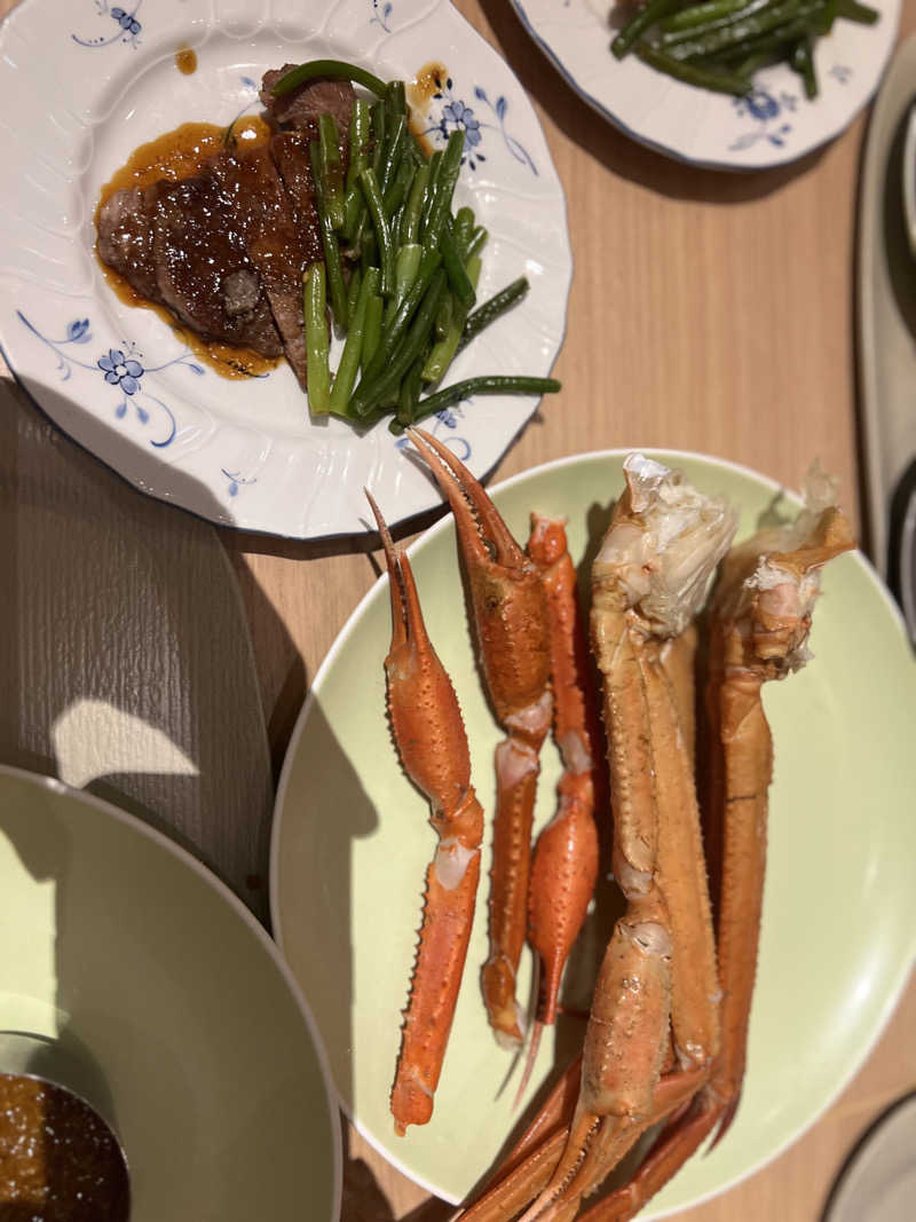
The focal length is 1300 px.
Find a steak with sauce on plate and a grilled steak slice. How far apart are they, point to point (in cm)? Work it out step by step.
Steak with sauce on plate: pixel (233, 231), depth ≈ 41.8 cm
Grilled steak slice: pixel (268, 239), depth ≈ 41.7 cm
Offset across the image ≈ 1.2 cm
Depth offset = 41.8 - 41.7 = 0.1 cm
Total distance = sqrt(offset across the image^2 + depth offset^2) = sqrt(1.2^2 + 0.1^2) = 1.2 cm
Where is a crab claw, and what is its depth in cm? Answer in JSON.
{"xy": [511, 703], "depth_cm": 43.9}
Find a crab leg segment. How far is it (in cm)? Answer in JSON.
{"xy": [745, 735], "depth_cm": 45.2}
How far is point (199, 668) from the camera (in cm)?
41.3
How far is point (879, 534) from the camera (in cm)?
54.2
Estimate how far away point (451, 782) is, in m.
0.420
